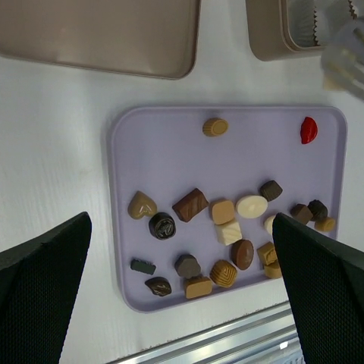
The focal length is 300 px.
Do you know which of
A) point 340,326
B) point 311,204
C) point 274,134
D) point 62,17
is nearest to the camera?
point 340,326

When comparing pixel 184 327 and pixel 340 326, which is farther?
pixel 184 327

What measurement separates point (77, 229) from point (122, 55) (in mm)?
198

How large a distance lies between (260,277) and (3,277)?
0.351 m

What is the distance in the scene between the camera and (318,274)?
0.099 m

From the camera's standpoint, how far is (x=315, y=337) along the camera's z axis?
10.1 cm

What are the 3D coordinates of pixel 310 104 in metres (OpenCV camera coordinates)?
(0.161, -0.096, 0.369)

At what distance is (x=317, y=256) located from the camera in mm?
100

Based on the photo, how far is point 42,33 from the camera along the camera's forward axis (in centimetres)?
24.9

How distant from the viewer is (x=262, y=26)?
0.972 ft

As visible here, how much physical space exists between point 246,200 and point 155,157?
0.379ft

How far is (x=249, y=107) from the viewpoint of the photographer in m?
0.327

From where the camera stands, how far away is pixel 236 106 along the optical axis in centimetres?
32.0

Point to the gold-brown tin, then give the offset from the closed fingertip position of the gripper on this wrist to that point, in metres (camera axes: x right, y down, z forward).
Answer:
[271,34], offset (0.088, -0.164, 0.140)

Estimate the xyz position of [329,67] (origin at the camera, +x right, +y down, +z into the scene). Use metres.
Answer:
(0.118, -0.091, 0.235)

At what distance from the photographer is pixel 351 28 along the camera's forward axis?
21.9 cm

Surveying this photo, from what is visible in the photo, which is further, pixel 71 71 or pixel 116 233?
pixel 116 233

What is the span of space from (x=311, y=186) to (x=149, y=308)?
25.5 centimetres
